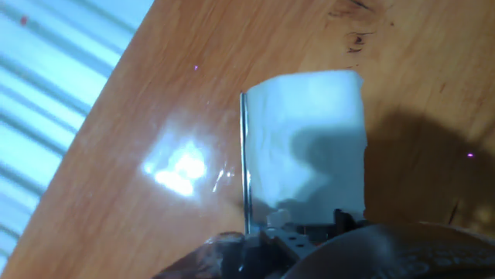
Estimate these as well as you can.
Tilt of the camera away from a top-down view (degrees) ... 3
